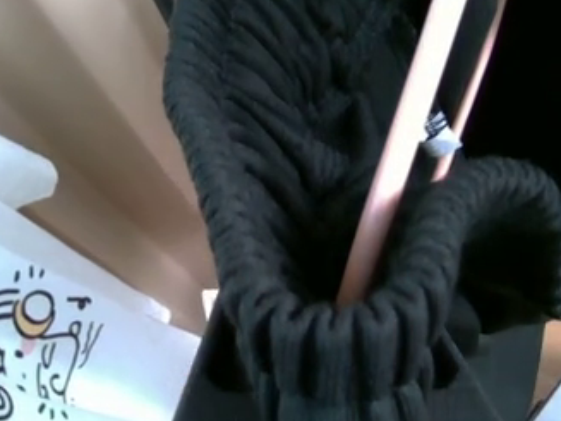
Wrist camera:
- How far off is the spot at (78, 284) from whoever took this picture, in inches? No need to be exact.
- roughly 25 inches
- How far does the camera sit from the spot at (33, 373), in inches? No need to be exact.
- roughly 22 inches
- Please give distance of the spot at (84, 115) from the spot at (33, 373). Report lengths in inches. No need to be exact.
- roughly 13 inches
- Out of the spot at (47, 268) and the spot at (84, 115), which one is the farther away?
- the spot at (84, 115)
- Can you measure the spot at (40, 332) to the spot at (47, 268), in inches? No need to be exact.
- roughly 3 inches
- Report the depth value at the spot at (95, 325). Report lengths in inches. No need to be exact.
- roughly 25 inches
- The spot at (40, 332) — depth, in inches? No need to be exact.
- roughly 23 inches
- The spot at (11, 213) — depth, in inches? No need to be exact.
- roughly 23 inches
